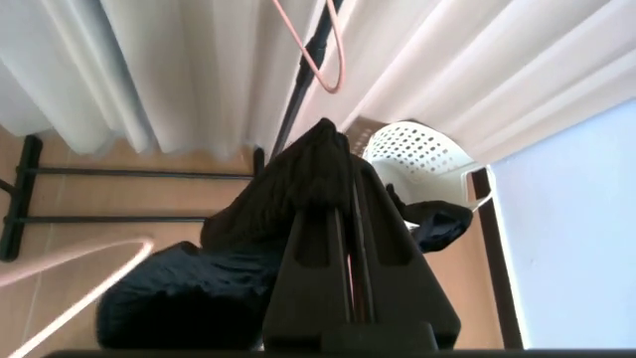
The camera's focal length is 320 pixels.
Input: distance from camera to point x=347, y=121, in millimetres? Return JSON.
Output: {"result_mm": 1040}
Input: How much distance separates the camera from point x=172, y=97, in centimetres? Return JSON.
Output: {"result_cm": 90.7}
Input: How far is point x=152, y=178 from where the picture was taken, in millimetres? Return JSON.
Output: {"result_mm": 1165}
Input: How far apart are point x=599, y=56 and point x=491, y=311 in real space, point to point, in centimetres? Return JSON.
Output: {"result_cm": 103.6}
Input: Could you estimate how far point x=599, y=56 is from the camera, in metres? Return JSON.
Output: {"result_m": 0.782}
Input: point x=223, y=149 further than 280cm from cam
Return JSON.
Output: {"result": false}
